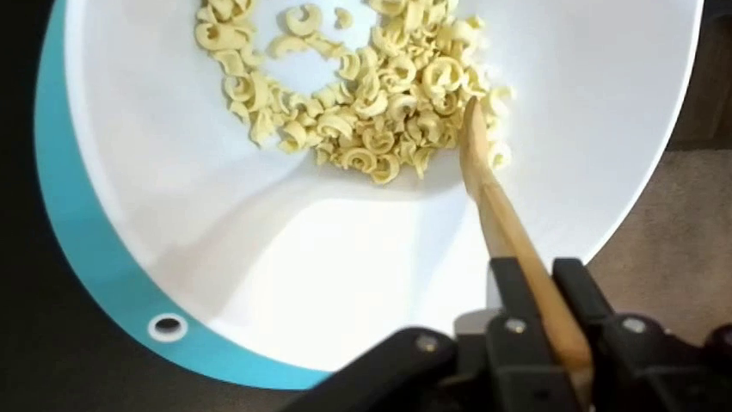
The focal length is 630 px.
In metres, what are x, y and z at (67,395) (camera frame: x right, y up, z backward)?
(-0.194, -0.124, -0.427)

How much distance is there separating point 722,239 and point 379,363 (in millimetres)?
2020

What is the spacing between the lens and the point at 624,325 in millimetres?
122

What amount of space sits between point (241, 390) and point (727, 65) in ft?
5.26

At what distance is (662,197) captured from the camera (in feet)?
5.41

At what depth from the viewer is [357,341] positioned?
256mm

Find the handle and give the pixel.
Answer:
[521, 235]

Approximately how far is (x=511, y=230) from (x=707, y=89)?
169.4cm

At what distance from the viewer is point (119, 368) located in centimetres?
43.5

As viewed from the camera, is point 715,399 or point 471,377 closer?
point 715,399

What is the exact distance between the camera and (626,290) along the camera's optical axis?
172.4 cm

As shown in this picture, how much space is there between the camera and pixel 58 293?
0.40 m

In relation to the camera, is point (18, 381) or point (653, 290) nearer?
point (18, 381)

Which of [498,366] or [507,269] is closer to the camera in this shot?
[498,366]

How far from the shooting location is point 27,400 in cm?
41.8

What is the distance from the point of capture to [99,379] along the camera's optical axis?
432 millimetres

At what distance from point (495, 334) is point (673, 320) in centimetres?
198.7

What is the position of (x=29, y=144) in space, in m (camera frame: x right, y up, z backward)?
(-0.182, 0.033, -0.368)
